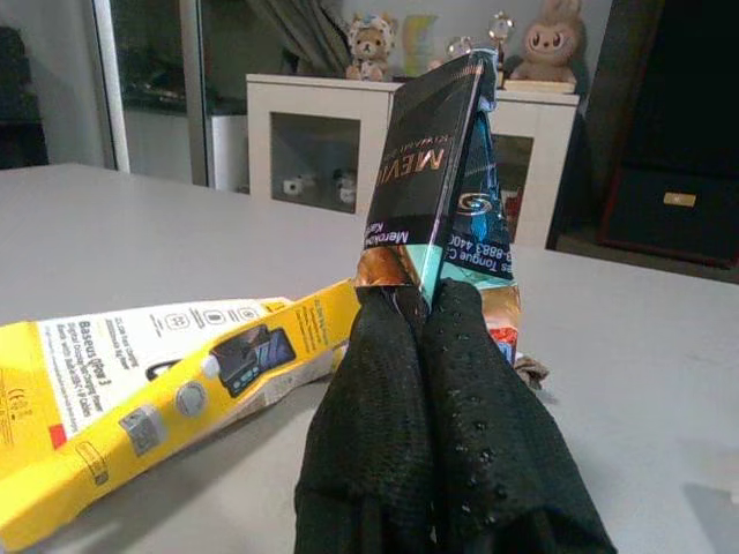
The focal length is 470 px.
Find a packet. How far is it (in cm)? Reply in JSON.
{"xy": [434, 219], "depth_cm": 10.2}
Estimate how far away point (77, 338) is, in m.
0.250
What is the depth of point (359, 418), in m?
0.063
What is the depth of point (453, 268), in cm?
11.2
